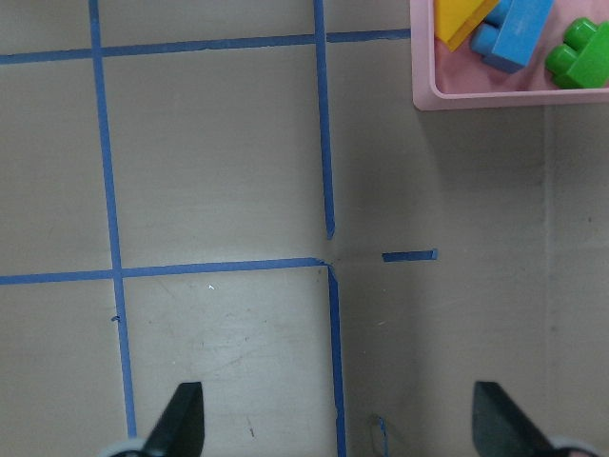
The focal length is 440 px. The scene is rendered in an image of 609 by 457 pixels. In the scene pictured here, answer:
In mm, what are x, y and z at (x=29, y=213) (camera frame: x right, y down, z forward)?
(-309, -16, 487)

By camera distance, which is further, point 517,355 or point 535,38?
point 517,355

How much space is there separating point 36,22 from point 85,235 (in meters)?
0.23

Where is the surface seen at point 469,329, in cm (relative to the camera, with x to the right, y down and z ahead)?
(18.1, 11.5, 49.6)

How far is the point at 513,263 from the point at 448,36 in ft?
0.82

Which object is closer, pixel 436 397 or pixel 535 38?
pixel 535 38

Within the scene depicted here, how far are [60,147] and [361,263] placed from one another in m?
0.35

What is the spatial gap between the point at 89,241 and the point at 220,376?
0.21m

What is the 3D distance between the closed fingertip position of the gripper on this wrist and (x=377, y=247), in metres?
0.34

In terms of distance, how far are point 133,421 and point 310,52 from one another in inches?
18.12

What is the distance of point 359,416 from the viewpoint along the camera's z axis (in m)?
0.51

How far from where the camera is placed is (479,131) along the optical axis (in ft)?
1.56

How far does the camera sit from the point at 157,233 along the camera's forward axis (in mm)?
489

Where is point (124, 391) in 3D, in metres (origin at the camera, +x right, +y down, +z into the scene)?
(-0.212, 0.188, 0.504)

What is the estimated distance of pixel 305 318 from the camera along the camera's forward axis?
496 mm

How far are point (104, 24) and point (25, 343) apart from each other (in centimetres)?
36.6

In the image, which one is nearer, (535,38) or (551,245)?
(535,38)

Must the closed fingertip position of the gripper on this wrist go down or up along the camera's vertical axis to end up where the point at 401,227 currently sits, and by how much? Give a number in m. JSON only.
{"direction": "up", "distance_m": 0.059}

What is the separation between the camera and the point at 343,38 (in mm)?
470

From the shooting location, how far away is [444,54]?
46.6 centimetres

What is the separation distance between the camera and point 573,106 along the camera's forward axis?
47.4 centimetres

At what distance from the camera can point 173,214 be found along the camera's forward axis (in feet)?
1.60

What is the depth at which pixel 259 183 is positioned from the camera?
0.48 meters

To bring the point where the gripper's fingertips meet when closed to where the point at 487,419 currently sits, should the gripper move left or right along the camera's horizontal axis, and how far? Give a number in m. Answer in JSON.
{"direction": "right", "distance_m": 0.042}

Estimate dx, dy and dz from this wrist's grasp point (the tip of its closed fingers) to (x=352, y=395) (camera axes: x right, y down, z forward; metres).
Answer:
(0.038, 0.133, 0.343)
